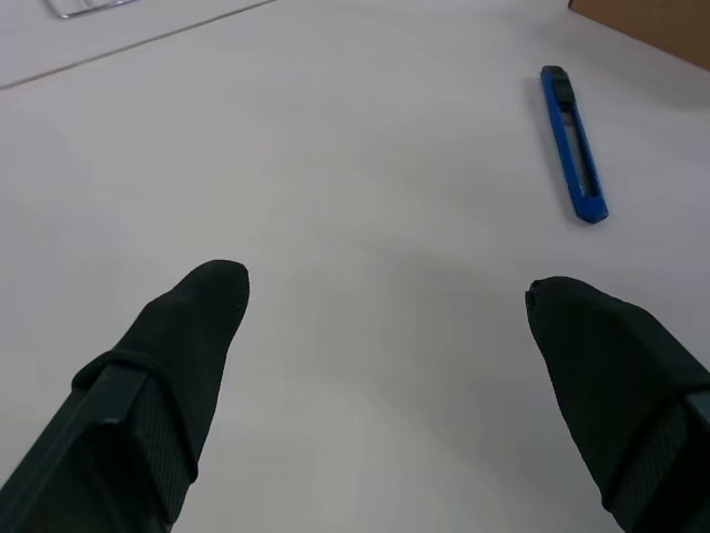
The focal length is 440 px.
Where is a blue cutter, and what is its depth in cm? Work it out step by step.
Pixel: (575, 152)
Opposite edges: (558, 148), (587, 140)
Span in pixels = √((587 − 558)² + (148 − 140)²) = 30 px
True span ≈ 1.7 cm
Distance = focal length × true span ÷ span in pixels = 440 × 1.7 ÷ 30 = 24.9 cm
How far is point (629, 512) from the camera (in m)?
0.07
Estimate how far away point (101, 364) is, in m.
0.06
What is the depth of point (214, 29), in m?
0.33
